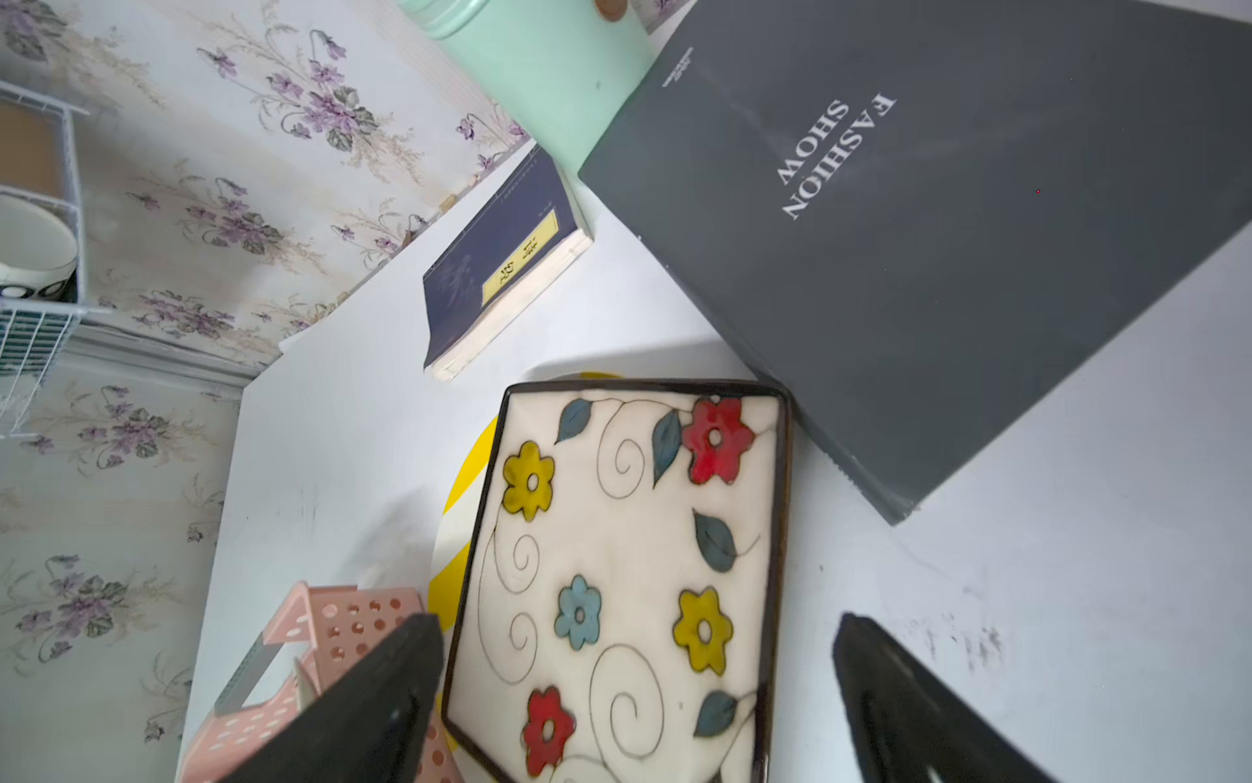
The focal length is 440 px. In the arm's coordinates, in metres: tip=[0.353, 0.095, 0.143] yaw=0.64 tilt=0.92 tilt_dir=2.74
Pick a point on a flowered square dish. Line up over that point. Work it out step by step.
Flowered square dish: pixel (610, 659)
Spot straight below the gripper: (775, 590)
Gap right in the picture ≈ -0.089 m
Gap up in the picture ≈ -0.037 m
Picture right, in the arm's axes = (cos(yaw), sin(yaw)) = (cos(0.64), sin(0.64)) = (0.802, 0.597)
Picture up, in the arm's axes = (-sin(yaw), cos(yaw)) = (-0.597, 0.802)
Move = gap right × picture right + gap up × picture up = -0.089 × (0.802, 0.597) + (-0.037) × (-0.597, 0.802) = (-0.049, -0.083) m
Target = tip + move = (0.353, 0.095) + (-0.049, -0.083) = (0.304, 0.012) m
Length of the move = √((-0.049)² + (-0.083)²) = 0.096 m
Lined up before moving (within 0.02 m)? 0.096 ≥ 0.02, so no
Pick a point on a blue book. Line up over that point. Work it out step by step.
Blue book: pixel (519, 243)
Spot straight below the gripper: (775, 590)
Gap right in the picture ≈ -0.200 m
Gap up in the picture ≈ 0.239 m
Picture right, in the arm's axes = (cos(yaw), sin(yaw)) = (cos(0.64), sin(0.64)) = (0.802, 0.597)
Picture up, in the arm's axes = (-sin(yaw), cos(yaw)) = (-0.597, 0.802)
Move = gap right × picture right + gap up × picture up = -0.200 × (0.802, 0.597) + 0.239 × (-0.597, 0.802) = (-0.303, 0.072) m
Target = tip + move = (0.353, 0.095) + (-0.303, 0.072) = (0.050, 0.167) m
Length of the move = √((-0.303)² + 0.072²) = 0.311 m
Lined up before moving (within 0.02 m)? 0.311 ≥ 0.02, so no
